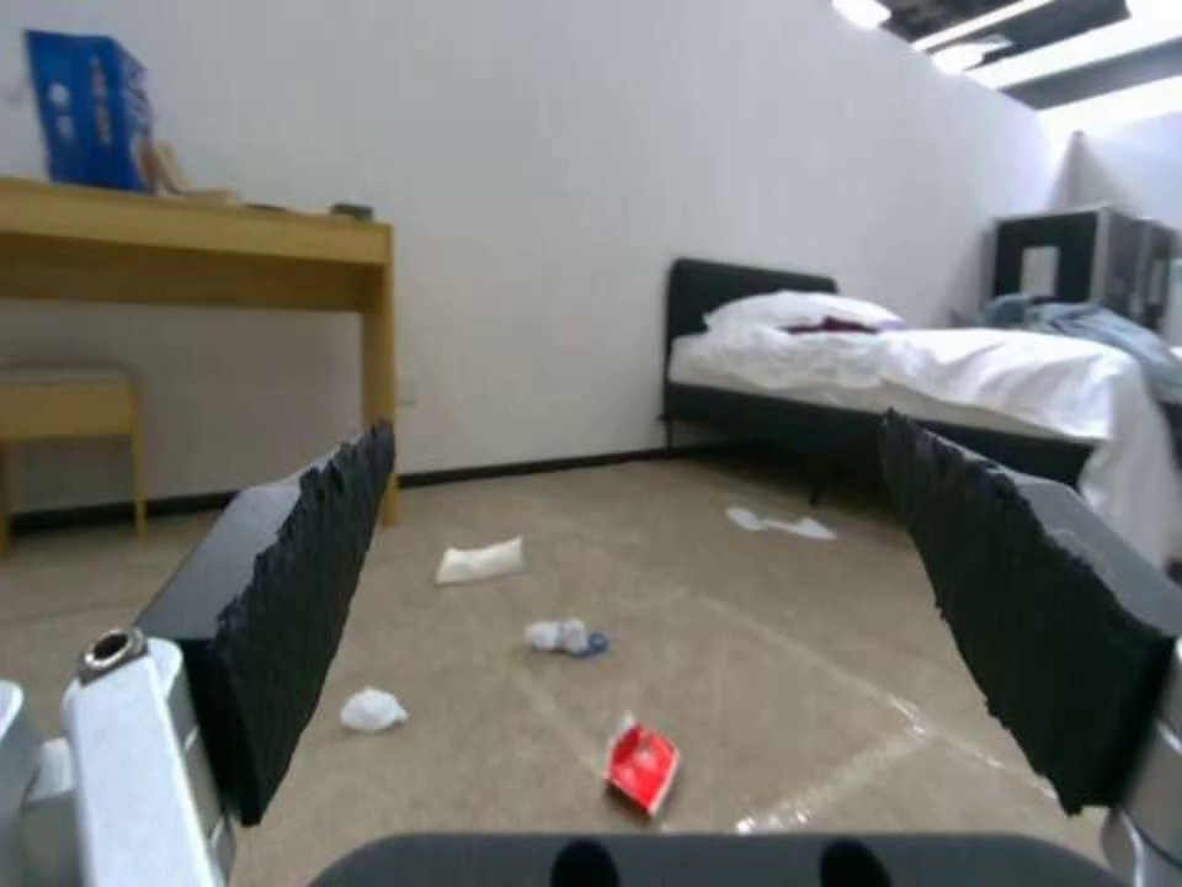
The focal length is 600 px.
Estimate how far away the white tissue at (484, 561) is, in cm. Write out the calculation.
Actual size ≈ 24.1 cm
Opposite edges: (439, 568), (523, 555)
Apparent size = √((523 - 439)² + (568 - 555)²) = 85 px
Depth = focal length × actual size / apparent size = 600 × 24.1 / 85 = 170.1 cm
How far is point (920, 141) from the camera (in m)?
4.308
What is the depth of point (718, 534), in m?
2.120
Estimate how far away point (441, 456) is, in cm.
262.7
